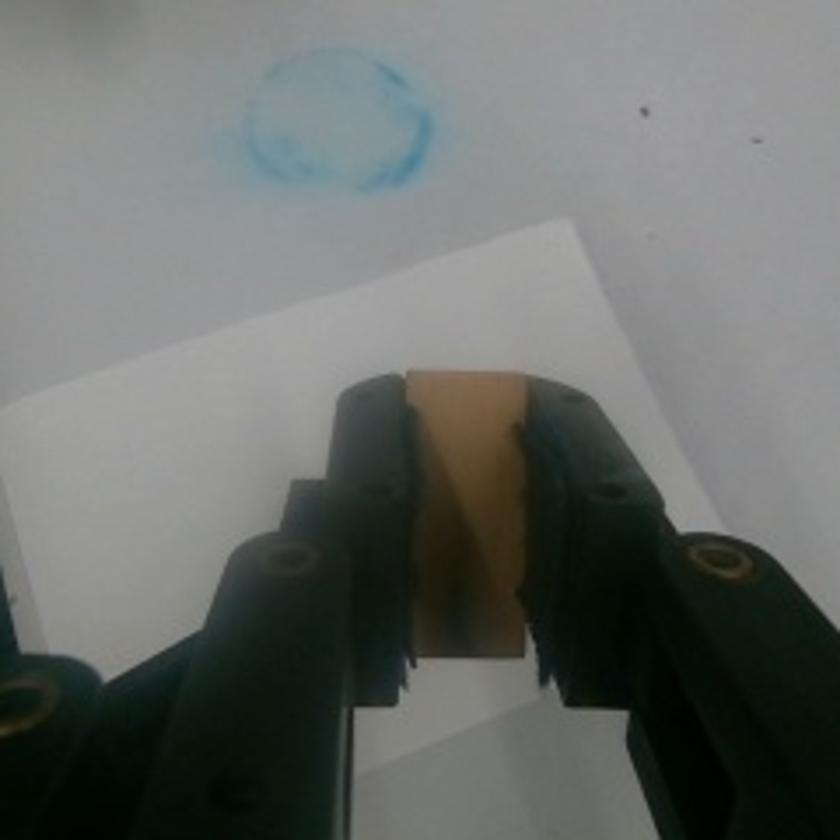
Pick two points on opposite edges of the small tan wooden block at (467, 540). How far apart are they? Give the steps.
Real size ≈ 3.7 cm
Opposite edges: (467, 372), (467, 656)
Size in the image = 656 - 372 = 284 px
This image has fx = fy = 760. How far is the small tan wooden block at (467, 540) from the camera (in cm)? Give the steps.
Distance = focal length · real size / size in the image = 760 · 3.7 / 284 = 9.9 cm
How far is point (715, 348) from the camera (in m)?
0.186
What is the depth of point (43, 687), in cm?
6.1
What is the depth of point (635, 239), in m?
0.193
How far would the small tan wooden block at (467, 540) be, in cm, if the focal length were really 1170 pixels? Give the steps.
Distance = focal length · real size / size in the image = 1170 · 3.7 / 284 = 15.2 cm
